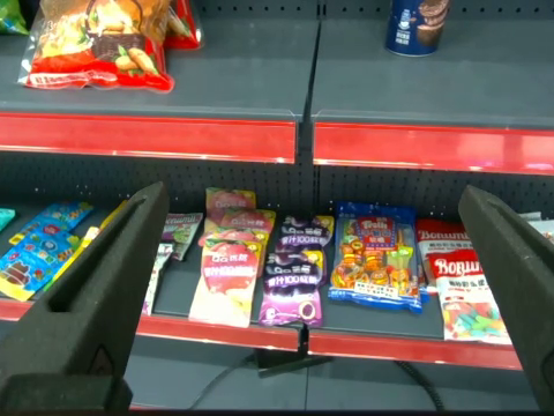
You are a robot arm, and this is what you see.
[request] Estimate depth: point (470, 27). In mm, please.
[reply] 529 mm.
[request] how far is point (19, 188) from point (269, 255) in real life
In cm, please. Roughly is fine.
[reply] 66 cm.
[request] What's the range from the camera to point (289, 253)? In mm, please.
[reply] 741 mm.
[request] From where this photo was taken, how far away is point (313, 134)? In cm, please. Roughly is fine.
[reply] 36 cm.
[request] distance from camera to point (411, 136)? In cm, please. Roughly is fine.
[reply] 35 cm.
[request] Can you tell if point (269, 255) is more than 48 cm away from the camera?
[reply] Yes.
